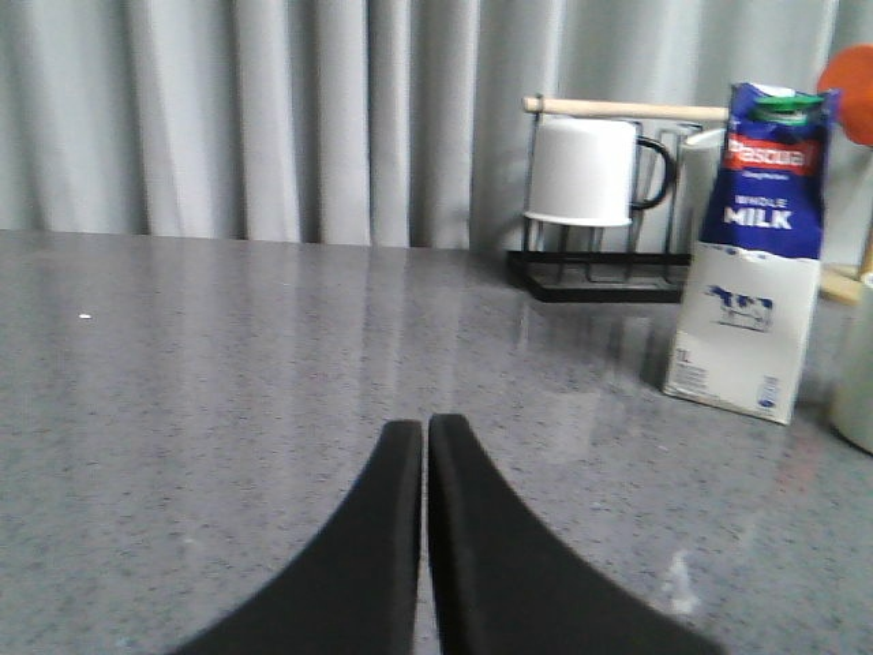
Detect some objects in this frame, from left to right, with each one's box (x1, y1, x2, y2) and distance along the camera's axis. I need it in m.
1. gray curtain: [0, 0, 873, 261]; 0.757 m
2. black dish rack: [506, 96, 727, 303]; 0.700 m
3. wooden stick: [522, 97, 728, 123]; 0.634 m
4. white mug: [525, 117, 675, 228]; 0.582 m
5. milk carton: [664, 83, 838, 424]; 0.414 m
6. white container: [664, 242, 820, 424]; 0.424 m
7. wooden stick: [820, 265, 862, 306]; 0.727 m

